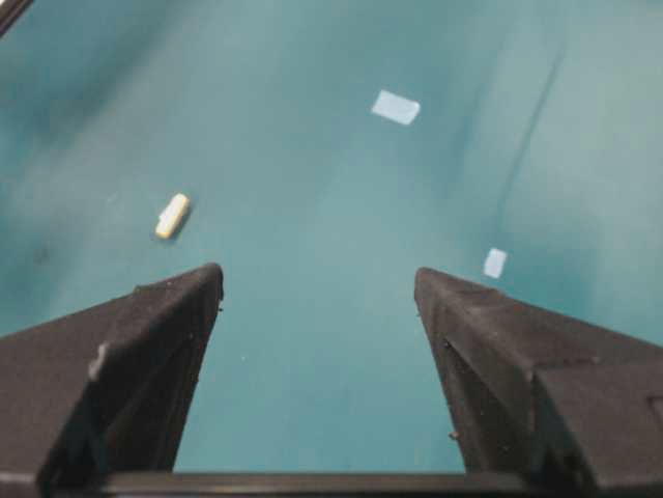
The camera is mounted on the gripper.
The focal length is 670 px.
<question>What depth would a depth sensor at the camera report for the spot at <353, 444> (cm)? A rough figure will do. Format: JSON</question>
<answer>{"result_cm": 35}</answer>
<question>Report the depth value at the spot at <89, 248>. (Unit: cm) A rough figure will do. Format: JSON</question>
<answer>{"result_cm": 35}</answer>
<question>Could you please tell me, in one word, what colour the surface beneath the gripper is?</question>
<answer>Teal</answer>
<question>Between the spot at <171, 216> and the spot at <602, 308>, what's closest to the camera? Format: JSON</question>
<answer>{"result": "spot at <171, 216>"}</answer>
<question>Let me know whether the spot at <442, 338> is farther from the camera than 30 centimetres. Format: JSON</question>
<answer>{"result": false}</answer>
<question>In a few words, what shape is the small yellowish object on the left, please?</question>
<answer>Short and roughly cylindrical</answer>
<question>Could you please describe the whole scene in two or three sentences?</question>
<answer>Two dark gripper fingers reach in from the lower left and lower right over a plain, blue-green surface. A small yellowish piece lies on the left, and two pale, roughly rectangular patches are towards the right. The rest of the surface is mostly bare, with some soft shadows and a dark strip at the top left corner.</answer>
